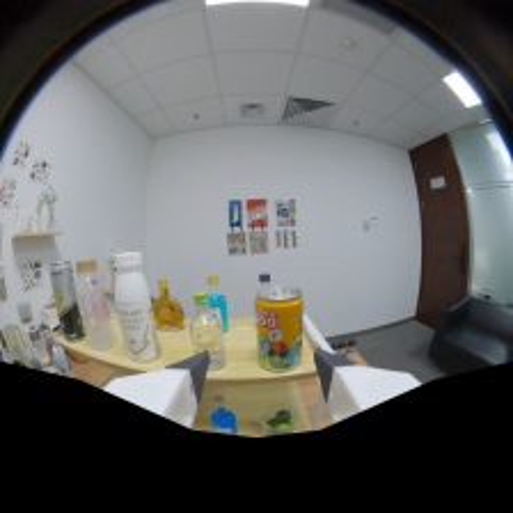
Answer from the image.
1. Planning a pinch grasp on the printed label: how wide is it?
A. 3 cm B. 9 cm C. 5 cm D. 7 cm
C
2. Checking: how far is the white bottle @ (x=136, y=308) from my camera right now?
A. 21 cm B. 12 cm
A
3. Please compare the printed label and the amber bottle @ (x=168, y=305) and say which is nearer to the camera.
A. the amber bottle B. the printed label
B
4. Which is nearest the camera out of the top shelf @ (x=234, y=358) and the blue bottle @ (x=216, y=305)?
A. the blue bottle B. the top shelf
B
